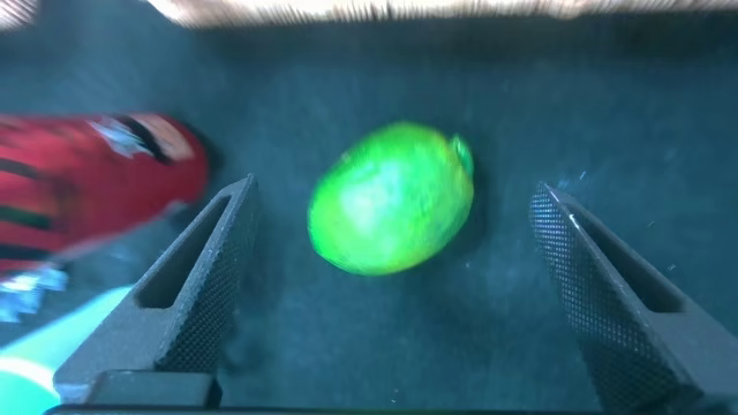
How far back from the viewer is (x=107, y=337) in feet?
0.239

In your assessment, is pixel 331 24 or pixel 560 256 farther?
pixel 331 24

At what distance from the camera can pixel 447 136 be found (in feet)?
0.627

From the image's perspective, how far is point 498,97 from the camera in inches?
7.20

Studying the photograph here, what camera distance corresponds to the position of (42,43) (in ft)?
0.698

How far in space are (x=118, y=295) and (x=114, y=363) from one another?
0.597 ft

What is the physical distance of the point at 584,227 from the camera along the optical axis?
0.333 ft

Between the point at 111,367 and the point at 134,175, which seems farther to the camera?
the point at 134,175

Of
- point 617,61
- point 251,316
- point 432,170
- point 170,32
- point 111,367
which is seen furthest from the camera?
point 251,316

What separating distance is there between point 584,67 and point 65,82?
0.925 ft

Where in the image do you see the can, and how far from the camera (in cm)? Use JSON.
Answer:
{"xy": [93, 183], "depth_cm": 14.3}

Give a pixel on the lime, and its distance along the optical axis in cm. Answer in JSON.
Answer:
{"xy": [392, 216], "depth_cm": 14.7}

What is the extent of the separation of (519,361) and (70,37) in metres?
0.316

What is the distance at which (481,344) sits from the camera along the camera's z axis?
21.9 cm

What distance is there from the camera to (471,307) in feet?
0.701

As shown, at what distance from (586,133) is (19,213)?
227 millimetres

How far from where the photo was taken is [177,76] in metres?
0.206

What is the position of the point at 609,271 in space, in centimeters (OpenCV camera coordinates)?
(5.6, 1.4, 8.6)

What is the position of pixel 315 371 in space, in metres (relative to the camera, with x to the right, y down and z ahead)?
(-0.034, 0.107, 0.248)
